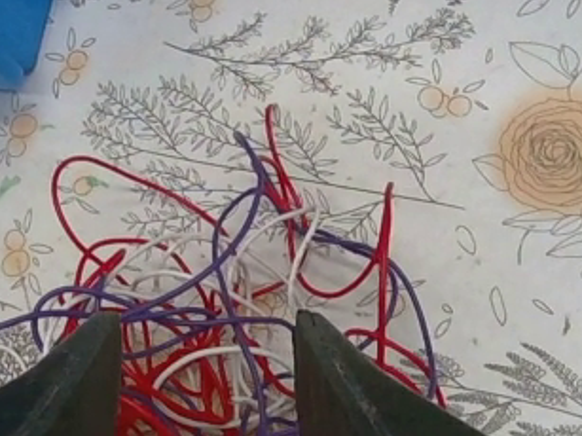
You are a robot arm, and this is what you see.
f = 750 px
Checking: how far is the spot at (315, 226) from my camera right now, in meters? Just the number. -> 0.271
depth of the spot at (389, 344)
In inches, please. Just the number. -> 10.0
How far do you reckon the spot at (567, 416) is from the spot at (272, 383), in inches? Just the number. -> 3.7
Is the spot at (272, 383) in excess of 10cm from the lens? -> Yep
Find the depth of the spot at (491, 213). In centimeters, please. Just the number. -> 26.4
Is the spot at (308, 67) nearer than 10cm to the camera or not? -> Nope
